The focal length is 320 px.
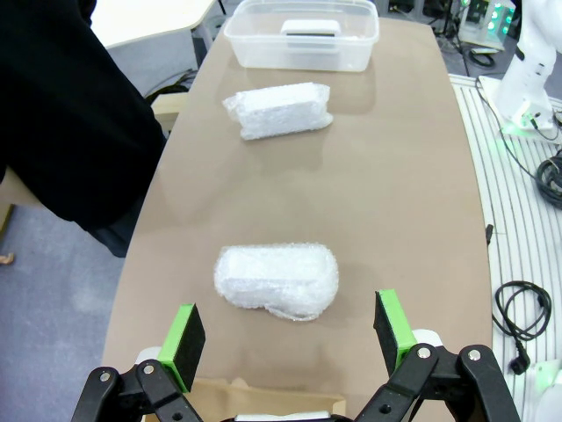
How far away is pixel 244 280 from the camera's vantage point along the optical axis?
379mm

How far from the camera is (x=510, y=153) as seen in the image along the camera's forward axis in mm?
652

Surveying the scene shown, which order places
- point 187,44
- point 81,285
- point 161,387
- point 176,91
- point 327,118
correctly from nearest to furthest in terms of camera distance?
point 161,387, point 327,118, point 81,285, point 176,91, point 187,44

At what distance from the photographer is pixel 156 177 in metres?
0.567

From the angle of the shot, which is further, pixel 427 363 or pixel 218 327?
pixel 218 327

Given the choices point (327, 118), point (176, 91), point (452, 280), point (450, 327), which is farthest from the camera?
point (176, 91)

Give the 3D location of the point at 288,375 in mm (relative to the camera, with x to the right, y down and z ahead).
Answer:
(4, 217, 400)

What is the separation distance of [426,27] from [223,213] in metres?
0.761

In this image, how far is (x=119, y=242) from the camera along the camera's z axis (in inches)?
31.29

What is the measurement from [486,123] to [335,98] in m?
0.463

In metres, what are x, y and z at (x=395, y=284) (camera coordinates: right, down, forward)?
(0.161, 0.100, 0.444)

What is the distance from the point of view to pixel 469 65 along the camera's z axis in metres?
1.940

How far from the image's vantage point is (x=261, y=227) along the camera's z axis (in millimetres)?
504

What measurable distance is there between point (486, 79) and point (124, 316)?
3.670 ft

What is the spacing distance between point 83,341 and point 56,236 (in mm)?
706

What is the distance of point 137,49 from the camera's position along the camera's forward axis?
2313 millimetres

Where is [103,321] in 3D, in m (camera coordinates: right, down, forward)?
(-0.932, 0.535, 1.387)

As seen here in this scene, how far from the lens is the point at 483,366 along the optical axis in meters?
0.082

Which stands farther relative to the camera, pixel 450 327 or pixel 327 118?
pixel 327 118

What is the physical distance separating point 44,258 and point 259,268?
1904mm

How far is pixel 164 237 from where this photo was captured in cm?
51.0

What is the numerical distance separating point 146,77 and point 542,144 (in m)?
2.426

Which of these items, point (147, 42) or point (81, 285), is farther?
point (147, 42)
